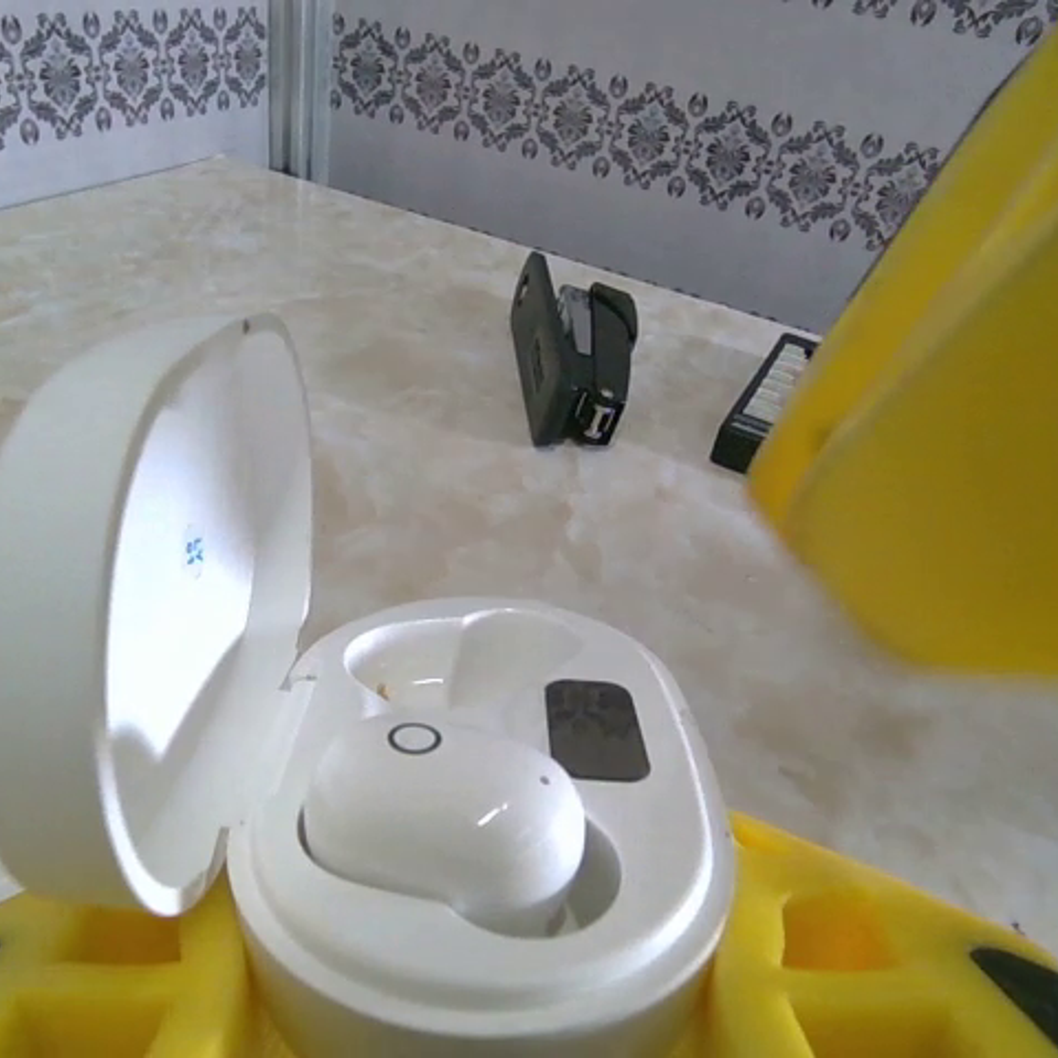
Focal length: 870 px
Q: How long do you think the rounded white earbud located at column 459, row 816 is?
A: 2.1 cm
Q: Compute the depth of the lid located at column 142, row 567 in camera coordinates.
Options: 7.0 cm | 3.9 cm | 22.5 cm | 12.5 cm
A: 7.0 cm
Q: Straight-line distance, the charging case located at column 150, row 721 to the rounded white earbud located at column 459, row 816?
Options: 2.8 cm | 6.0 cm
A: 2.8 cm
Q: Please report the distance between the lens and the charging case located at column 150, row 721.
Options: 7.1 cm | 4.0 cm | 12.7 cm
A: 7.1 cm
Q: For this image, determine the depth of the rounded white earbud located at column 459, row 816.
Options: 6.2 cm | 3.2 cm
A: 6.2 cm
